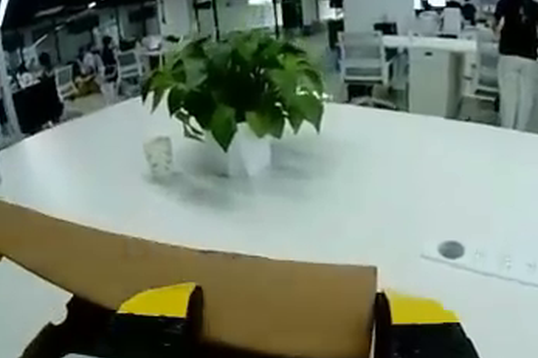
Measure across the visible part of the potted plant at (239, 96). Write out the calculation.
True size: about 23.2 cm
Endpoints: (195, 41), (272, 136)
Size in pixels = sqrt((272 - 195)^2 + (136 - 41)^2) = 122 px
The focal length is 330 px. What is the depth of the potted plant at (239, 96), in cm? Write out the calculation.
Depth = focal length * true size / size in pixels = 330 * 23.2 / 122 = 62.8 cm
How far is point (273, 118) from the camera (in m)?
0.61
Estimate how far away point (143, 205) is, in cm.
60.9
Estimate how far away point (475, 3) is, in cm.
507.5
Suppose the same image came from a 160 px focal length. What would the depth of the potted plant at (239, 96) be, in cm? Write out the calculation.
Depth = focal length * true size / size in pixels = 160 * 23.2 / 122 = 30.4 cm
